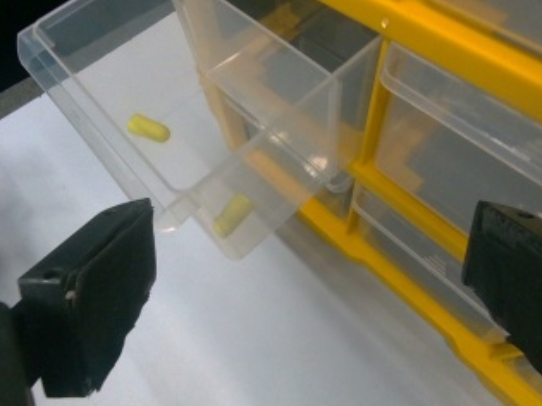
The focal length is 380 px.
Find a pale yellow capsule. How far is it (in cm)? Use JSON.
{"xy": [238, 210], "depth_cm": 14.3}
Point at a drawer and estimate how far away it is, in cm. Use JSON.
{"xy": [465, 152], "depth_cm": 14.3}
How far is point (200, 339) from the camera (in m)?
0.28
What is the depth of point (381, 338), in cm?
27.0
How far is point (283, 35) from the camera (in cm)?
26.2
